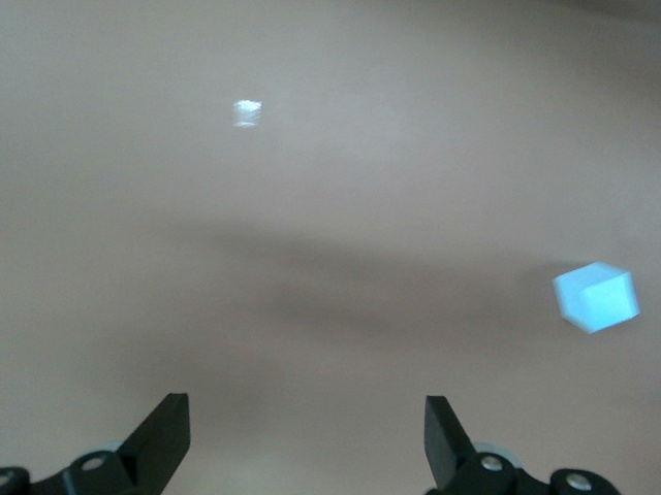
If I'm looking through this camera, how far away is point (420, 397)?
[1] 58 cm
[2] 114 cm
[1] 58 cm
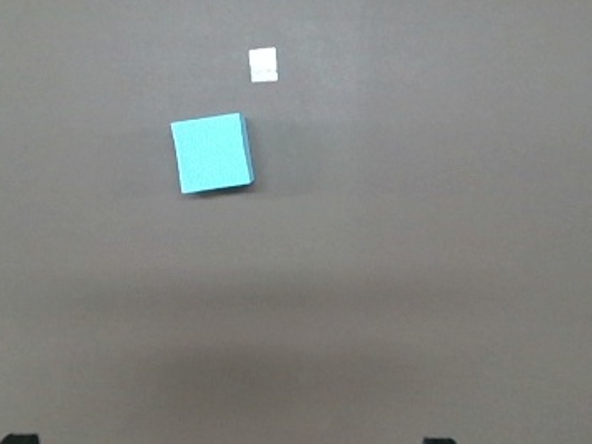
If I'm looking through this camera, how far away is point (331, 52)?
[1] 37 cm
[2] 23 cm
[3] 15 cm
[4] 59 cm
[4] 59 cm
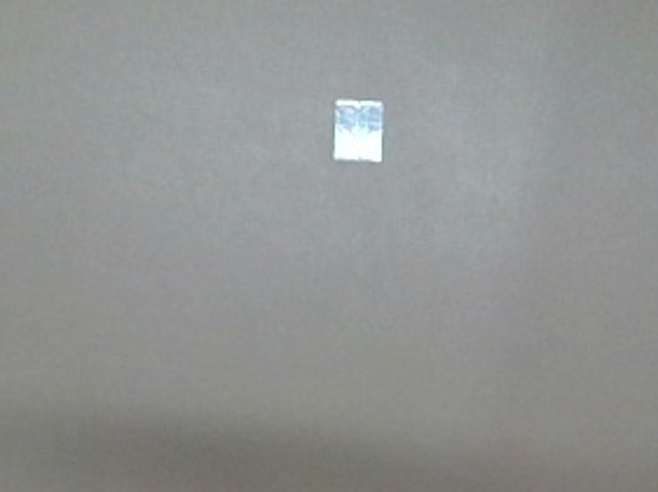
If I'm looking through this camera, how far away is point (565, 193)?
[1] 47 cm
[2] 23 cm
[1] 47 cm
